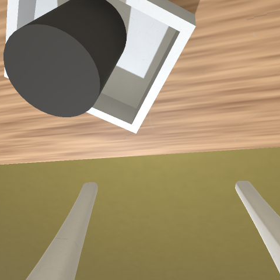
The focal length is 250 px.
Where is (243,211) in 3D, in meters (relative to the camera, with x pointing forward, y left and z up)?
(1.413, -0.598, -0.409)

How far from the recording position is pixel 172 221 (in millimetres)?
1588

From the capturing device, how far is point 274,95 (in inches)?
7.27

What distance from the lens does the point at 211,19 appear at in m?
0.158

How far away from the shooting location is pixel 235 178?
4.119 feet

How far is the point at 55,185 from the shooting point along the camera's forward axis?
1.528 m

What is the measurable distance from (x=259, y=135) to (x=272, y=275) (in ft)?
6.988

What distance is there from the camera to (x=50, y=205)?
66.30 inches

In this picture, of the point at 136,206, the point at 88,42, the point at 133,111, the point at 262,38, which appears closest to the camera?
the point at 88,42

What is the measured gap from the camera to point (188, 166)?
1252 mm

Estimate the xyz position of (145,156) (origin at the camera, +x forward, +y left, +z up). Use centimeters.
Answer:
(125.2, -2.8, -8.5)

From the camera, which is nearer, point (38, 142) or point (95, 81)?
point (95, 81)

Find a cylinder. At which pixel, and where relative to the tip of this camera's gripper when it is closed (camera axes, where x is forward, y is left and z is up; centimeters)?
(66,56), offset (-0.6, 4.7, 6.1)

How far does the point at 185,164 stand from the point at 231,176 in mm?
247

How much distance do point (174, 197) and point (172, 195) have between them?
18 mm

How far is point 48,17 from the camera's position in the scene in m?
0.114

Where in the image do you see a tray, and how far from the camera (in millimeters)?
(134, 57), 179 millimeters

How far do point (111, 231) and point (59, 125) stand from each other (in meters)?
1.694

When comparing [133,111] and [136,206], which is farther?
[136,206]
